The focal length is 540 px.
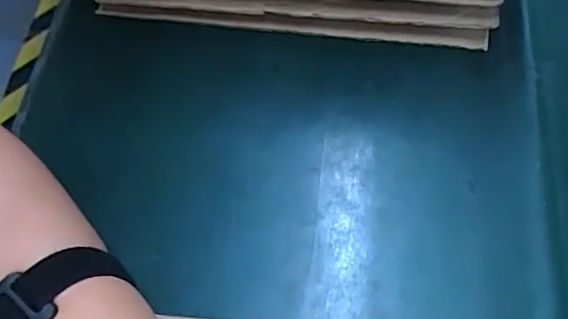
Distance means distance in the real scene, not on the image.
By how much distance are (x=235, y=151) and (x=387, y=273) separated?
0.136 m

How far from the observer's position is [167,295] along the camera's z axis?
1.080 feet

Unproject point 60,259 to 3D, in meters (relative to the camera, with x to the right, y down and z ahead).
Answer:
(-0.108, 0.050, 0.279)

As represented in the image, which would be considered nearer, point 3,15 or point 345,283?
point 345,283

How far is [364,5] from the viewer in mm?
395

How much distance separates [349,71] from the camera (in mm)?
404

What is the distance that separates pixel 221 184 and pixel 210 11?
0.141 metres

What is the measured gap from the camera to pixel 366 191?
358 millimetres

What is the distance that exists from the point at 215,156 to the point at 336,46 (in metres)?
0.127

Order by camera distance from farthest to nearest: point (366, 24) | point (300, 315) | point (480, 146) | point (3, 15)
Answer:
1. point (3, 15)
2. point (366, 24)
3. point (480, 146)
4. point (300, 315)

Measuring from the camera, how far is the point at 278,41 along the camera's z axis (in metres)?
0.428

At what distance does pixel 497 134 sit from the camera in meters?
0.364

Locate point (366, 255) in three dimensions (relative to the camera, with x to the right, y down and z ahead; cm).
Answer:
(5.3, 6.1, 33.4)

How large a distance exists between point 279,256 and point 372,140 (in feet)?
0.347

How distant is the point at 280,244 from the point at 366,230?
5.6cm

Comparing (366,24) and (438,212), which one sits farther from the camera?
(366,24)

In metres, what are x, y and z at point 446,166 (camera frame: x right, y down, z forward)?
(0.112, 0.005, 0.359)

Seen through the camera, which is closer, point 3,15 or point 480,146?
point 480,146

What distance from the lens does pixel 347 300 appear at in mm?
320

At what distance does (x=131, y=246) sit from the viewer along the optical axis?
35.1 cm

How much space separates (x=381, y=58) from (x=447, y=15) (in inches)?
2.24

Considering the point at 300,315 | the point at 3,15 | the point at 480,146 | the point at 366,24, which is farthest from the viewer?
the point at 3,15

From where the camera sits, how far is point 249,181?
14.54 inches
